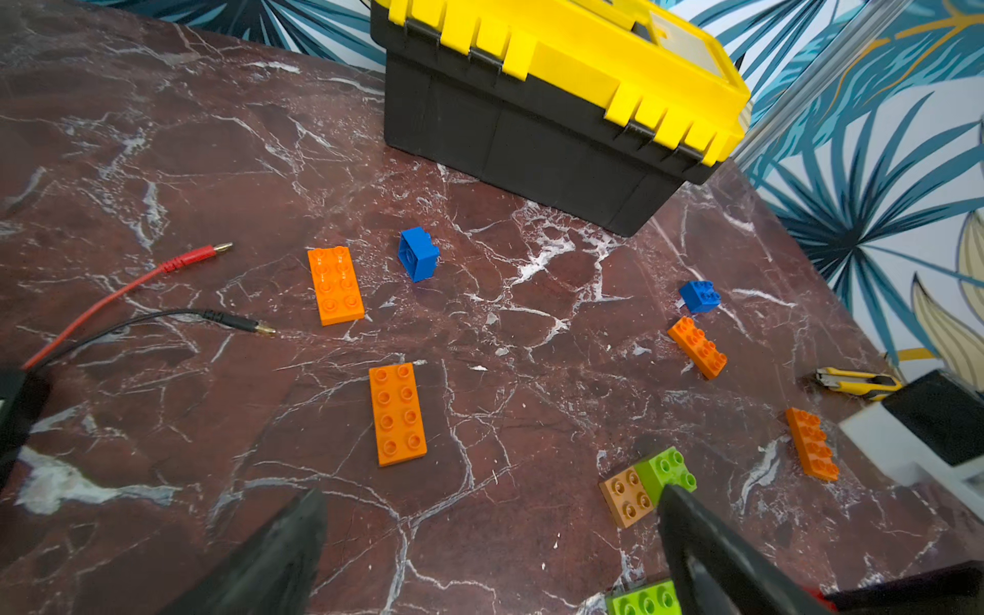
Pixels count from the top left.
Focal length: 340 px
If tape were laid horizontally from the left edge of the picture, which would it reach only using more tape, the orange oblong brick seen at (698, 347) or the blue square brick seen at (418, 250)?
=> the orange oblong brick
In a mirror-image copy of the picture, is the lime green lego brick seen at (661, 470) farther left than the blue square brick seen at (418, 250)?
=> yes
